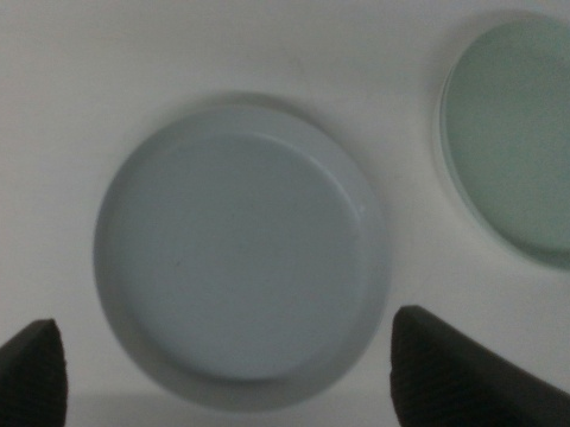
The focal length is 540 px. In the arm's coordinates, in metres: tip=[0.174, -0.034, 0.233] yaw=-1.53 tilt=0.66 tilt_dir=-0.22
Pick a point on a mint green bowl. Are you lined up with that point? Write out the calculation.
Mint green bowl: pixel (531, 131)
Going straight down, the gripper lands at: (162, 351)
Offset right in the picture ≈ 0.266 m
Offset up in the picture ≈ 0.143 m
Picture right, in the arm's axes = (cos(yaw), sin(yaw)) = (cos(-1.53), sin(-1.53)) = (0.041, -0.999)
Picture up, in the arm's axes = (-sin(yaw), cos(yaw)) = (0.999, 0.041)
Move = offset right × picture right + offset up × picture up = 0.266 × (0.041, -0.999) + 0.143 × (0.999, 0.041) = (0.154, -0.260) m
Goal = tip + move = (0.174, -0.034) + (0.154, -0.260) = (0.328, -0.294) m
Length of the move = √(0.154² + (-0.260)²) = 0.302 m
Lined up (within 0.02 m)? 0.302 ≥ 0.02, so no
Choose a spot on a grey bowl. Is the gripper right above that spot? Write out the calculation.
Grey bowl: pixel (239, 248)
Going straight down, the gripper lands at: (162, 351)
Offset right in the picture ≈ 0.048 m
Offset up in the picture ≈ 0.060 m
Picture right, in the arm's axes = (cos(yaw), sin(yaw)) = (cos(-1.53), sin(-1.53)) = (0.041, -0.999)
Picture up, in the arm's axes = (-sin(yaw), cos(yaw)) = (0.999, 0.041)
Move = offset right × picture right + offset up × picture up = 0.048 × (0.041, -0.999) + 0.060 × (0.999, 0.041) = (0.062, -0.045) m
Goal = tip + move = (0.174, -0.034) + (0.062, -0.045) = (0.236, -0.079) m
Length of the move = √(0.062² + (-0.045)²) = 0.077 m
Lined up (within 0.02 m)? 0.077 ≥ 0.02, so no
